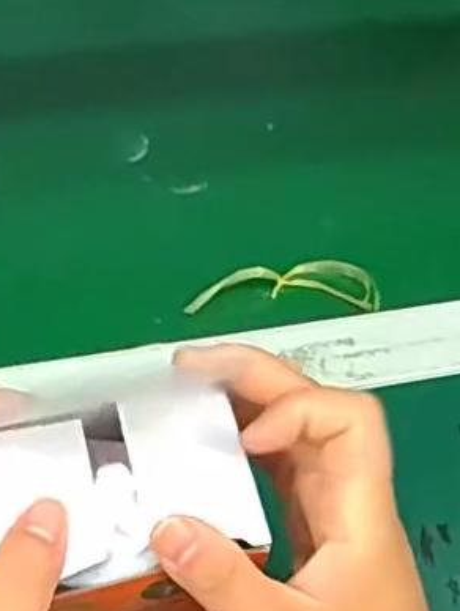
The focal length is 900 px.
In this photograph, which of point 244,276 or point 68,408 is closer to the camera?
point 68,408

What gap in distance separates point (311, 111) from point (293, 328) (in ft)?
0.54

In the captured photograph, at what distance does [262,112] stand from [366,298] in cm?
14.5

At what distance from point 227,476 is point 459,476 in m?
0.16

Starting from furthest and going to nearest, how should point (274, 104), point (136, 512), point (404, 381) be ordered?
point (274, 104), point (404, 381), point (136, 512)

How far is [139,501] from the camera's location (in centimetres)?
27.0

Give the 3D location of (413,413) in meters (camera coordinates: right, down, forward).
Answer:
(0.085, 0.050, 0.413)

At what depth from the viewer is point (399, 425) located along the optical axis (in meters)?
0.41

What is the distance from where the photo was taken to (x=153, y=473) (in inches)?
10.83

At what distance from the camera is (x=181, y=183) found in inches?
20.04

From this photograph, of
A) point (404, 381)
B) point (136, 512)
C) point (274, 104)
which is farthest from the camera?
point (274, 104)

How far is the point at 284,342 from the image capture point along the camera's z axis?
0.44 metres

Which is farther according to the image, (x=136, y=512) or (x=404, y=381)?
(x=404, y=381)

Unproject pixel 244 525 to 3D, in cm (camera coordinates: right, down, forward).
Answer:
(0.5, 6.8, 27.1)

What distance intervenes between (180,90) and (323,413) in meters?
0.32

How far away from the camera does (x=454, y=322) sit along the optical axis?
0.44 m

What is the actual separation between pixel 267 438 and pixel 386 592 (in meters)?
0.06

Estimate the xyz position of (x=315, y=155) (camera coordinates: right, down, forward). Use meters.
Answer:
(0.050, -0.087, 0.537)

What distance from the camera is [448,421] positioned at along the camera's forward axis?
414 millimetres

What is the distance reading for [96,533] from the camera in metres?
0.27

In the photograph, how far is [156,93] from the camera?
0.53 m

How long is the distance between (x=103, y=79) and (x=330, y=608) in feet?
1.21

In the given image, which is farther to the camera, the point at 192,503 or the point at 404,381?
the point at 404,381
